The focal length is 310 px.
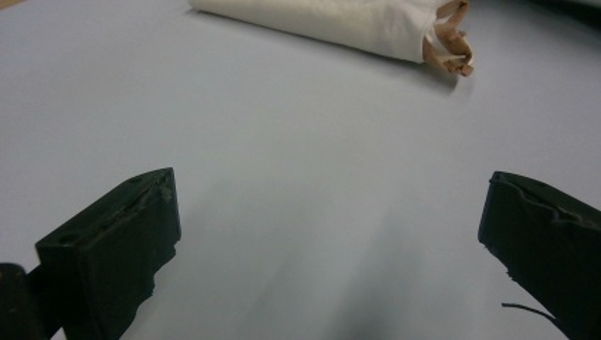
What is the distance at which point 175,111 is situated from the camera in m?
0.198

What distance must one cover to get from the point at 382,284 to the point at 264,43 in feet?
0.670

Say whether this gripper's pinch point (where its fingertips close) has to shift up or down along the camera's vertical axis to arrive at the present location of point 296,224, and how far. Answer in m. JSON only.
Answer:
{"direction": "down", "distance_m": 0.019}

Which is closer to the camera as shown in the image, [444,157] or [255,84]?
[444,157]

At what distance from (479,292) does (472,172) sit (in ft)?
0.229

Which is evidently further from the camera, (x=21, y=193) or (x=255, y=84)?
(x=255, y=84)

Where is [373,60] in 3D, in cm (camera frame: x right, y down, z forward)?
(5.7, -8.6, 24.0)

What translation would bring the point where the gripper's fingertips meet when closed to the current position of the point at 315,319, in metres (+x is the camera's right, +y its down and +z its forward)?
(-0.004, 0.053, 0.011)

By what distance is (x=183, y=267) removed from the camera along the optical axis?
0.445 ft

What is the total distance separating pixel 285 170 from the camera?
170 mm

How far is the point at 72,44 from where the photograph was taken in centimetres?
24.2

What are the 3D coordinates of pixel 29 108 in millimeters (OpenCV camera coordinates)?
(-175, -40, 196)

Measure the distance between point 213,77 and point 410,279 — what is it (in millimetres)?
182

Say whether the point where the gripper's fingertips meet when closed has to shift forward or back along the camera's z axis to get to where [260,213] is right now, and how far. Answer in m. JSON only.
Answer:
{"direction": "forward", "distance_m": 0.040}

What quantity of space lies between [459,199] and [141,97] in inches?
8.13

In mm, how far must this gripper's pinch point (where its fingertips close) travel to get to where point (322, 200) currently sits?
46

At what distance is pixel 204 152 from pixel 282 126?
4.9 cm

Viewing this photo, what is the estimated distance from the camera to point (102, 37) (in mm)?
250

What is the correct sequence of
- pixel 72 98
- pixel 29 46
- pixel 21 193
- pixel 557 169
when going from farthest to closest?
pixel 29 46 > pixel 72 98 > pixel 557 169 > pixel 21 193

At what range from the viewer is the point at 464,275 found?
137mm

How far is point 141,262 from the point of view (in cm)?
7.1

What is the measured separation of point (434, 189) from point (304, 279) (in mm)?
86

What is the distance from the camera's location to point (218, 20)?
27.2 cm

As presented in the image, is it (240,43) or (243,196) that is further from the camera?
(240,43)

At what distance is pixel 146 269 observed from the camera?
0.073 metres

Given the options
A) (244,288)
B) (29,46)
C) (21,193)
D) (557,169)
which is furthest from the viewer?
(29,46)

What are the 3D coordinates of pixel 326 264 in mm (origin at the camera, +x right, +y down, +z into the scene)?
(12, 42, 138)
